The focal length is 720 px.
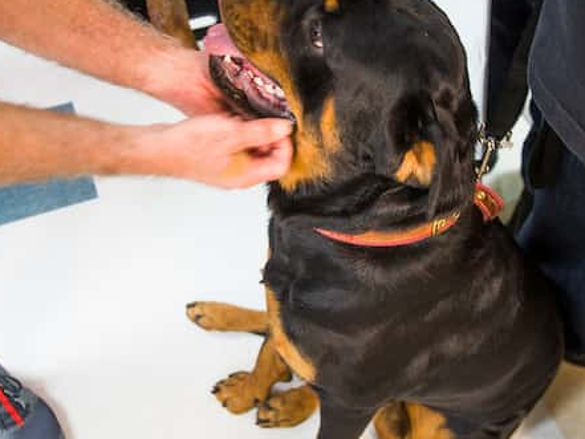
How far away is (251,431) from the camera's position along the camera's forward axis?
2.03m

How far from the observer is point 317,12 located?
1.39 metres

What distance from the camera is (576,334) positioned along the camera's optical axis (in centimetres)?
207

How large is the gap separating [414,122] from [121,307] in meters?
1.39

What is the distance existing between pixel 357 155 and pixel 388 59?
0.18 metres

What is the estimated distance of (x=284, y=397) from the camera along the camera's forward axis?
79.3 inches

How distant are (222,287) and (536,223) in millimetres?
1006

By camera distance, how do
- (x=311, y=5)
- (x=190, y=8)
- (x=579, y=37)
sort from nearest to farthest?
(x=579, y=37)
(x=311, y=5)
(x=190, y=8)

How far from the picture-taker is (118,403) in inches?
82.5

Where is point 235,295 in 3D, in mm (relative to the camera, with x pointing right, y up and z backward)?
(-189, -251, -2357)

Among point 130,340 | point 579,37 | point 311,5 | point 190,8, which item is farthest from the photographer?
point 190,8

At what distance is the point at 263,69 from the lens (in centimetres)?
147

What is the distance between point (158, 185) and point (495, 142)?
1445 mm

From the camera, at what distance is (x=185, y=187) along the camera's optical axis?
269 cm

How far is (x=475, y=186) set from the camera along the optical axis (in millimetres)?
1459

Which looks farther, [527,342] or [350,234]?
[527,342]

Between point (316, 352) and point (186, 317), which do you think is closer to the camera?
point (316, 352)

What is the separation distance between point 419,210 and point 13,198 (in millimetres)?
1793

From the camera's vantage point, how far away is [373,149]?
1.32m

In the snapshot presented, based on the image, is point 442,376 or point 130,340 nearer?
point 442,376

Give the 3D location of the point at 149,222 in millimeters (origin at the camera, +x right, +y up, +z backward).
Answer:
(-515, -10, -2562)

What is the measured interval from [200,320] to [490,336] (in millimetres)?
981

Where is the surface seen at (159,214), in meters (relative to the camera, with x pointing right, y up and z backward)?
(-0.48, 0.02, -2.59)
